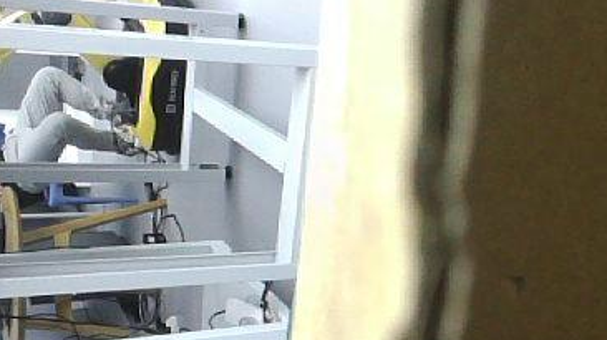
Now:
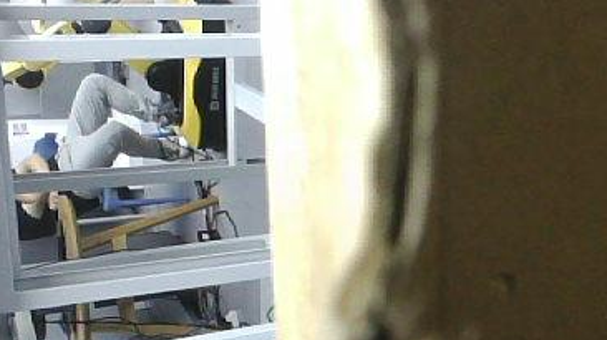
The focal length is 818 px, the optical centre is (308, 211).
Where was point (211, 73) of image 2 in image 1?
[170, 75]
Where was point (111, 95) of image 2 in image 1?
[65, 89]
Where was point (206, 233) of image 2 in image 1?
[152, 235]
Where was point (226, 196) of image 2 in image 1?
[175, 200]
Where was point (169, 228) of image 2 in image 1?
[114, 228]
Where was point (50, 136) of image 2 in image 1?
out of view
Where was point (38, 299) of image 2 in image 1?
out of view
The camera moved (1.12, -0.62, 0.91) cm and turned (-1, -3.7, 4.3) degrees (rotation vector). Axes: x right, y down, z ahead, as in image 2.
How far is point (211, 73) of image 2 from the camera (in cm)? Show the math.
Same point in image 1: (170, 75)
Lens distortion: small
With the camera's turn undone = (170, 75) rotated by (1, 3.7, -4.3) degrees = (213, 70)
Parallax in y = 70 - 73 = -3 px, too small to triangulate
Depth ~ 433.6 cm
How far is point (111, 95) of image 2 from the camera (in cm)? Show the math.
Same point in image 1: (65, 89)
Lens distortion: small
With the camera's turn undone = (65, 89) rotated by (1, 3.7, -4.3) degrees = (112, 93)
Parallax in y = 93 - 95 = -2 px, too small to triangulate
Depth ~ 537.2 cm
